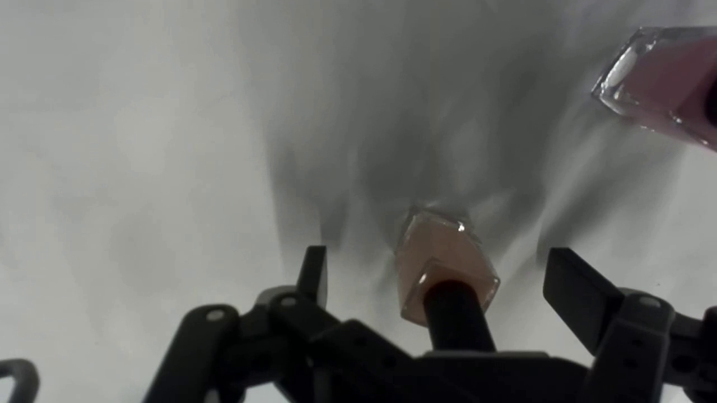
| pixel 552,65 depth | 148 mm |
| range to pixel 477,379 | 89 mm |
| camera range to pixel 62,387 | 219 mm |
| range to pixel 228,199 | 174 mm |
